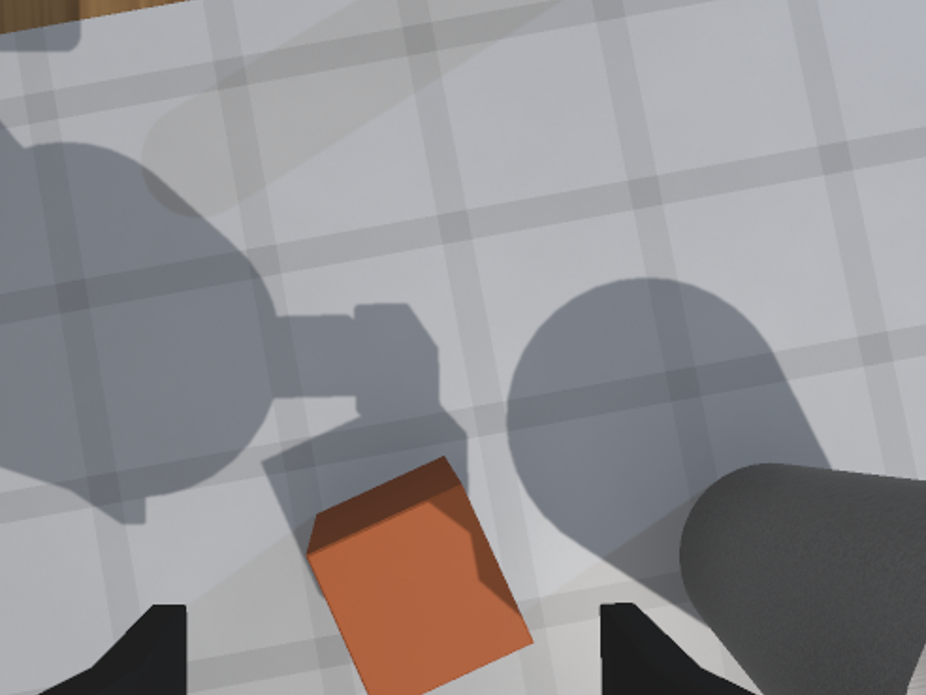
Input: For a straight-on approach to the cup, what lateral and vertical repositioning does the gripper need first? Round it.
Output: Right: 0.08 metres, up: 0.02 metres
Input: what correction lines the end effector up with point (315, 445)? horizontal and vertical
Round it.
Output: Left: 0.02 metres, up: 0.03 metres
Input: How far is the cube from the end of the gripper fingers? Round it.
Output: 0.03 metres
